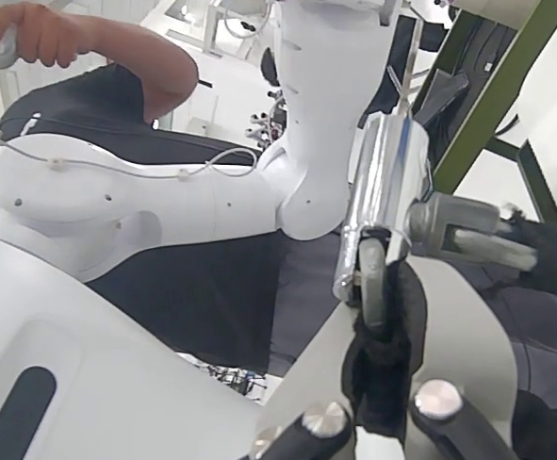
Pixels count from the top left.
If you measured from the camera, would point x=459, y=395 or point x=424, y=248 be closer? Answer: It looks like point x=459, y=395 is nearer.
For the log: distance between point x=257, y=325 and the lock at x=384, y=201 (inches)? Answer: Somewhere around 27.4 inches.
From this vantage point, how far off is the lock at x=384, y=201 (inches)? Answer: It's roughly 4.3 inches from the lens.
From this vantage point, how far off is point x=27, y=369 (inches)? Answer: 11.9 inches from the camera.
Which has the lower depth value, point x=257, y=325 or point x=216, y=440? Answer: It looks like point x=216, y=440 is nearer.
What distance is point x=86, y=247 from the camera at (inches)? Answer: Approximately 19.0 inches.
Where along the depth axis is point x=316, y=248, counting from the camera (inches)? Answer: That's 32.4 inches.
